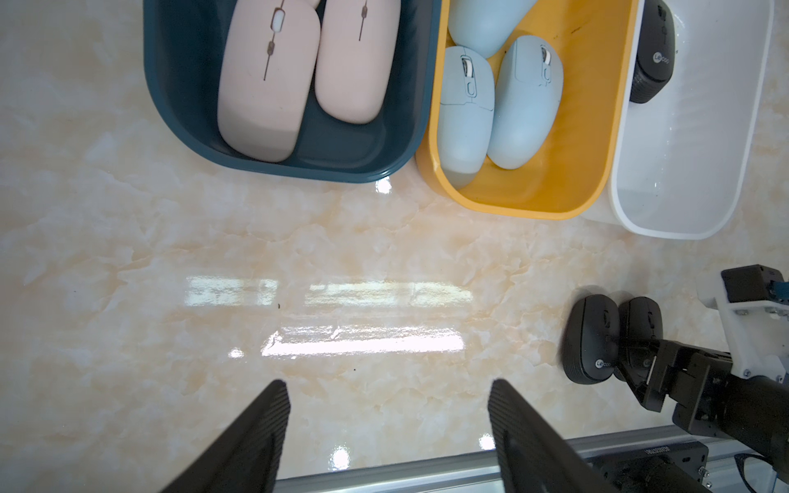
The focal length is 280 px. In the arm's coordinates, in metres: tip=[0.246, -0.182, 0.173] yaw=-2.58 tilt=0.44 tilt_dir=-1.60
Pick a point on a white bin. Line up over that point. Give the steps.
White bin: pixel (670, 194)
Spot straight below the gripper: (346, 280)
Error right in the image ≈ 0.368 m
Error up in the image ≈ 0.074 m
Image right, in the arm's axes = (cos(yaw), sin(yaw)) = (cos(-2.58), sin(-2.58)) = (-0.846, -0.533)
Image up, in the arm's axes = (-sin(yaw), cos(yaw)) = (0.533, -0.846)
Move = error right · image right + error up · image up = 0.368 · (-0.846, -0.533) + 0.074 · (0.533, -0.846) = (-0.272, -0.259) m
Target = tip + move = (0.246, -0.182) + (-0.272, -0.259) = (-0.026, -0.441) m
Distance to move = √((-0.272)² + (-0.259)²) = 0.376 m
Lined up before moving (within 0.02 m)? 0.376 ≥ 0.02, so no
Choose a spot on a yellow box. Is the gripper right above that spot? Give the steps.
Yellow box: pixel (552, 189)
Spot straight below the gripper: (346, 280)
Error right in the image ≈ 0.198 m
Error up in the image ≈ 0.078 m
Image right, in the arm's axes = (cos(yaw), sin(yaw)) = (cos(-2.58), sin(-2.58)) = (-0.846, -0.533)
Image up, in the arm's axes = (-sin(yaw), cos(yaw)) = (0.533, -0.846)
Move = error right · image right + error up · image up = 0.198 · (-0.846, -0.533) + 0.078 · (0.533, -0.846) = (-0.126, -0.172) m
Target = tip + move = (0.246, -0.182) + (-0.126, -0.172) = (0.120, -0.354) m
Distance to move = √((-0.126)² + (-0.172)²) = 0.213 m
Lined up (within 0.02 m)? 0.213 ≥ 0.02, so no
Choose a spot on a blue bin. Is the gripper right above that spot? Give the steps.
Blue bin: pixel (341, 151)
Spot straight below the gripper: (346, 280)
Error right in the image ≈ -0.002 m
Error up in the image ≈ 0.108 m
Image right, in the arm's axes = (cos(yaw), sin(yaw)) = (cos(-2.58), sin(-2.58)) = (-0.846, -0.533)
Image up, in the arm's axes = (-sin(yaw), cos(yaw)) = (0.533, -0.846)
Move = error right · image right + error up · image up = -0.002 · (-0.846, -0.533) + 0.108 · (0.533, -0.846) = (0.059, -0.090) m
Target = tip + move = (0.246, -0.182) + (0.059, -0.090) = (0.305, -0.272) m
Distance to move = √(0.059² + (-0.090)²) = 0.108 m
Lined up (within 0.02 m)? 0.108 ≥ 0.02, so no
